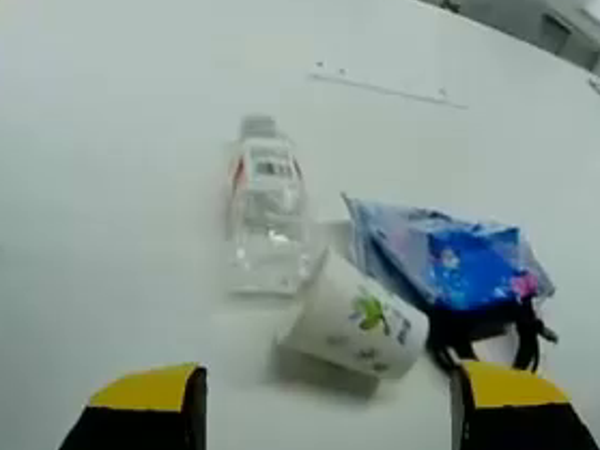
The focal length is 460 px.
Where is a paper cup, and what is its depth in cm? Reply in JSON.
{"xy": [353, 324], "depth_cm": 26.6}
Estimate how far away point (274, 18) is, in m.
0.738
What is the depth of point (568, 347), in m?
0.393
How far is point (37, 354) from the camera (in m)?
0.223
